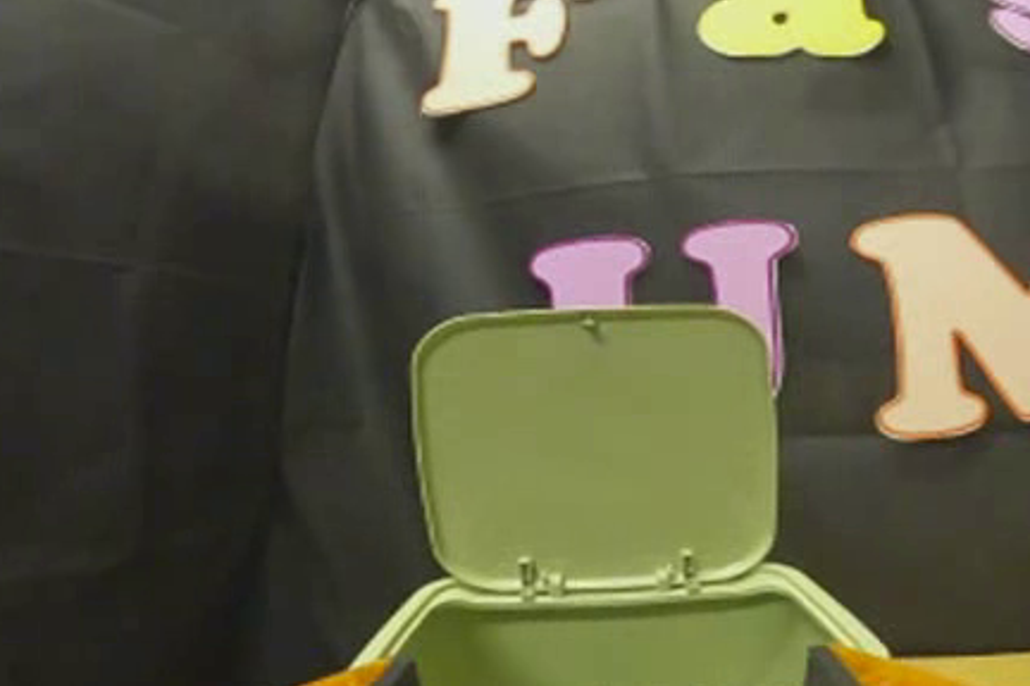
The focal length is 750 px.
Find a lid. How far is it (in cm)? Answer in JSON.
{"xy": [597, 437], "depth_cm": 40.2}
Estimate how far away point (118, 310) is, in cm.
67.2
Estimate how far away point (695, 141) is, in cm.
83.3
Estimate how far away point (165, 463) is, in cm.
72.6
